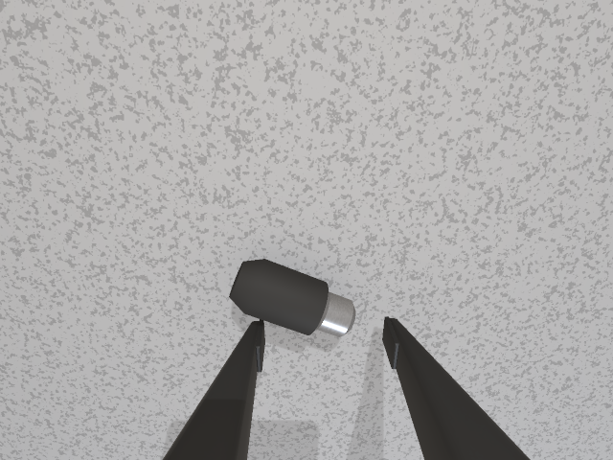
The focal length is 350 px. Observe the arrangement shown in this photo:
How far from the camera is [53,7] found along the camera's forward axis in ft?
0.327

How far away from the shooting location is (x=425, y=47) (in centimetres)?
10.7

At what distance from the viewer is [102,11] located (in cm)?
10.0

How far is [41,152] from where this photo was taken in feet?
0.380

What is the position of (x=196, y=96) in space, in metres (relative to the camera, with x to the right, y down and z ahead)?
(-0.034, -0.042, 0.110)

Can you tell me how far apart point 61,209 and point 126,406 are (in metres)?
0.098

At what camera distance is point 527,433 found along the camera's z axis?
0.587 feet

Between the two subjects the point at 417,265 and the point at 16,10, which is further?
the point at 417,265

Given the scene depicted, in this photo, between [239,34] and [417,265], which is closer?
[239,34]

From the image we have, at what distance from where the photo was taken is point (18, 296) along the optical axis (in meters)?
0.137

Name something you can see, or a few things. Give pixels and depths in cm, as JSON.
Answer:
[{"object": "plug", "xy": [290, 299], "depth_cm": 11.9}]

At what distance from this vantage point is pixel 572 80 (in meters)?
0.112

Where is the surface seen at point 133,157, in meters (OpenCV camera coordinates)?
(-0.058, -0.024, 0.117)

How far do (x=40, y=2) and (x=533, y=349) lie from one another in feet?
0.719

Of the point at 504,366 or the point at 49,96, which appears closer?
the point at 49,96

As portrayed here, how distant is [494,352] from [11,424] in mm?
226

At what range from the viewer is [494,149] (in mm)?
120

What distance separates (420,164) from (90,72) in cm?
10.9
